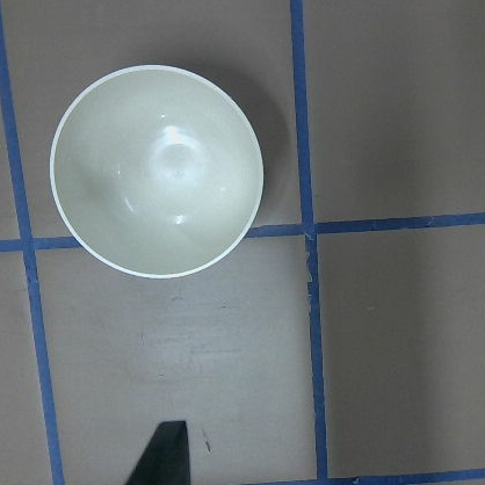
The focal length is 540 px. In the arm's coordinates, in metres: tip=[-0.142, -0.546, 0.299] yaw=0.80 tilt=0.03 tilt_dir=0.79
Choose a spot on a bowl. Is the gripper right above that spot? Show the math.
Bowl: pixel (157, 169)
Where the gripper would land: (313, 262)
Error right in the picture ~ -0.129 m
Error up in the picture ~ 0.083 m
Picture right, in the arm's axes = (cos(yaw), sin(yaw)) = (cos(0.80), sin(0.80)) = (0.697, 0.717)
Picture up, in the arm's axes = (-sin(yaw), cos(yaw)) = (-0.717, 0.697)
Move = error right * picture right + error up * picture up = -0.129 * (0.697, 0.717) + 0.083 * (-0.717, 0.697) = (-0.149, -0.035) m
New position = tip + move = (-0.142, -0.546) + (-0.149, -0.035) = (-0.291, -0.581) m
Distance to move = sqrt((-0.149)**2 + (-0.035)**2) = 0.153 m
Lined up (within 0.02 m)? 0.153 >= 0.02, so no
